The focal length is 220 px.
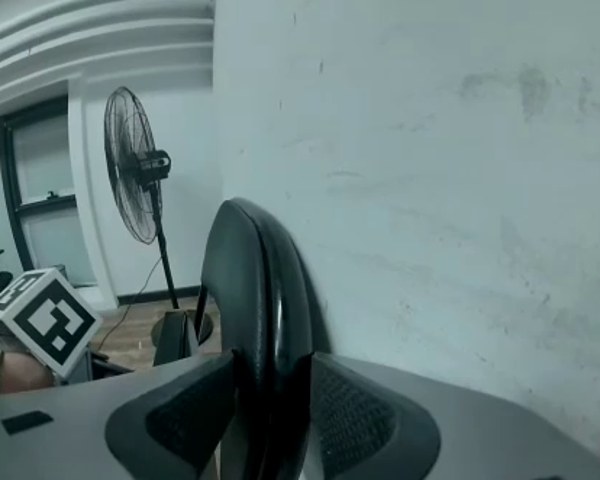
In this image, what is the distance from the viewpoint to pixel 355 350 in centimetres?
9.6

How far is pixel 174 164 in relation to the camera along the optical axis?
132.2 centimetres

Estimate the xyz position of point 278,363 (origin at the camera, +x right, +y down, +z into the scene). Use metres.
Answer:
(-0.009, 0.061, 0.098)

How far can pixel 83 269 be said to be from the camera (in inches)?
54.83

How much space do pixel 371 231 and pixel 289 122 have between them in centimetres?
10.1

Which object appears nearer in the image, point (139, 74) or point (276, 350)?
point (276, 350)

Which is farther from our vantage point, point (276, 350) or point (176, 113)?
point (176, 113)

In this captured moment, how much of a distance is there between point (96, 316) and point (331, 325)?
19.3 centimetres

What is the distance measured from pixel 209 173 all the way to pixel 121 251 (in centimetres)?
88.4

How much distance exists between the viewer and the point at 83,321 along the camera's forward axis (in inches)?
4.79

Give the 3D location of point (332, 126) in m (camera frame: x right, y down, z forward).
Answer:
(0.016, -0.053, 0.097)

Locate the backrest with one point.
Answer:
(254, 305)

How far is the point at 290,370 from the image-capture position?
0.10 m

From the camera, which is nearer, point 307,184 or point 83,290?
point 307,184

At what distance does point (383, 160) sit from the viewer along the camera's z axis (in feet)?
0.24

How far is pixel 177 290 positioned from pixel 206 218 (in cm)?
64.5

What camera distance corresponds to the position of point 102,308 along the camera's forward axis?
1.30m

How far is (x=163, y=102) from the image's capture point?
1.18 meters
